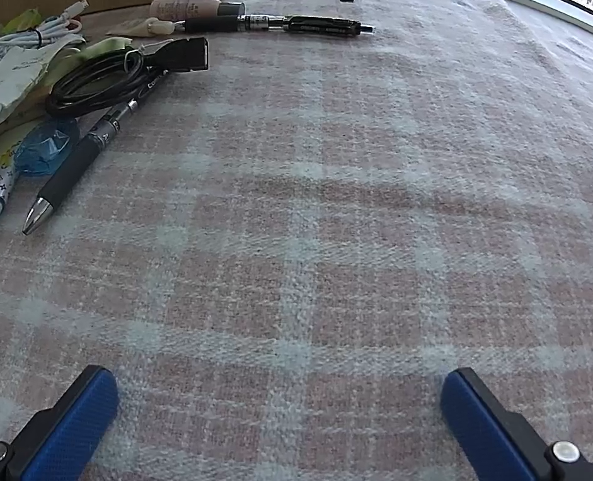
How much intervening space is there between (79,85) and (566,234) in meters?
0.252

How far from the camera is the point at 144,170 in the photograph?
0.518 feet

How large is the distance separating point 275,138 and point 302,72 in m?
0.062

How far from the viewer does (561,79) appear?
0.243 metres

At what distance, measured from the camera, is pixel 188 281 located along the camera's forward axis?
0.421ft

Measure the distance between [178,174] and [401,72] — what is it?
147mm

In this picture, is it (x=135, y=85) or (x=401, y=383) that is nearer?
(x=401, y=383)

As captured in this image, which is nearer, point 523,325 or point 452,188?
point 523,325

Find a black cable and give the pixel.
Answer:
[113, 80]

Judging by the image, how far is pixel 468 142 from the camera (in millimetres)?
180

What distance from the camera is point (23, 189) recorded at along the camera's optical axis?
0.151 meters

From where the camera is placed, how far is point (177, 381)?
0.109 metres

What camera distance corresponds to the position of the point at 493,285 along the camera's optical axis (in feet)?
0.436

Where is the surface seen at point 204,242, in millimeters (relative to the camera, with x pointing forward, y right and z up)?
(138, -33, 0)

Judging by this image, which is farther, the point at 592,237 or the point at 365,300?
the point at 592,237

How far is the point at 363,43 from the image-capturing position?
23.4 centimetres

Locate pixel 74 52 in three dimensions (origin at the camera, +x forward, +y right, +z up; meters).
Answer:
(0.163, -0.115, 0.101)

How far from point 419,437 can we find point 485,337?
1.68 inches
